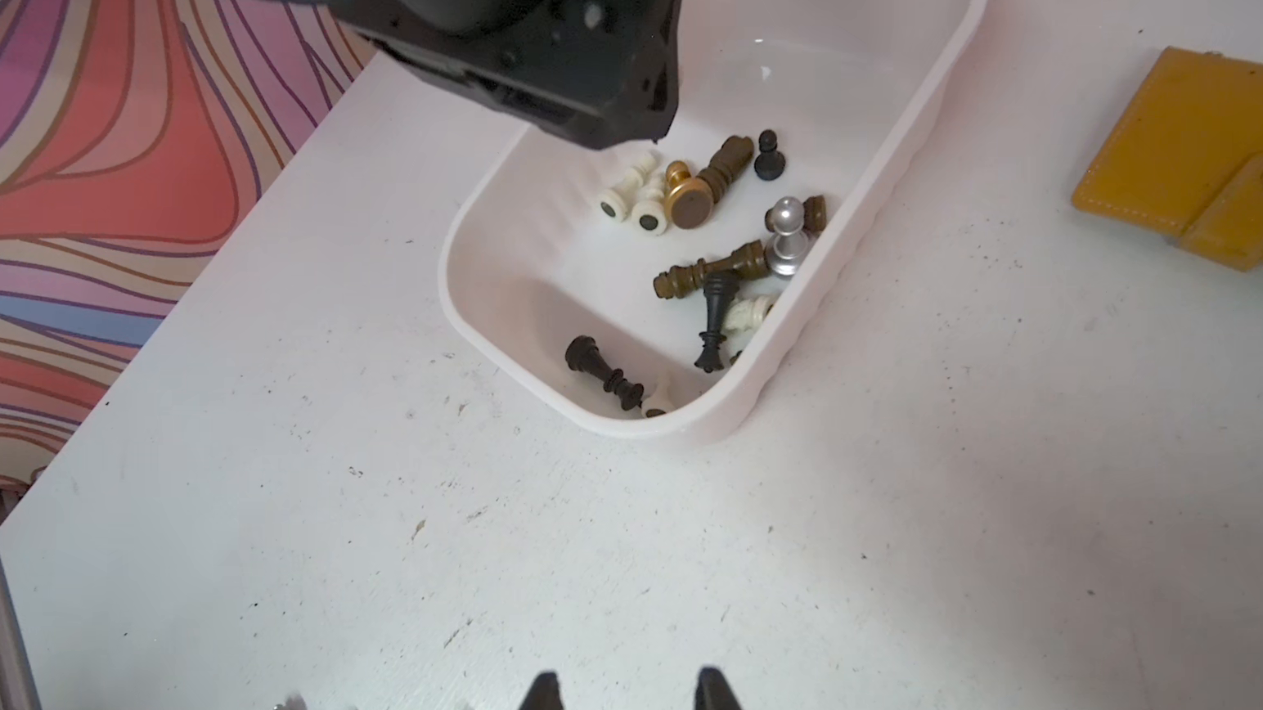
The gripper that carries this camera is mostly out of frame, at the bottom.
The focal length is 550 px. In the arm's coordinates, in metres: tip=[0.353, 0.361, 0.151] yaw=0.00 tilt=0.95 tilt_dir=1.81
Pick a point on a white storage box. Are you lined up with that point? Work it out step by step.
White storage box: pixel (834, 2)
Going straight down, the gripper lands at: (747, 682)
Gap right in the image: about 0.074 m
Gap up in the image: about 0.293 m
Image right, in the arm's axes = (cos(yaw), sin(yaw)) = (cos(0.00), sin(0.00)) = (1.000, 0.000)
Image up, in the arm's axes = (-sin(yaw), cos(yaw)) = (0.000, 1.000)
Move = gap right * image right + gap up * image up = 0.074 * (1.000, 0.000) + 0.293 * (0.000, 1.000) = (0.074, 0.293) m
Goal = tip + move = (0.353, 0.361) + (0.074, 0.293) = (0.427, 0.654) m
Length of the move = sqrt(0.074^2 + 0.293^2) = 0.302 m
Lined up (within 0.02 m)? 0.302 >= 0.02, so no
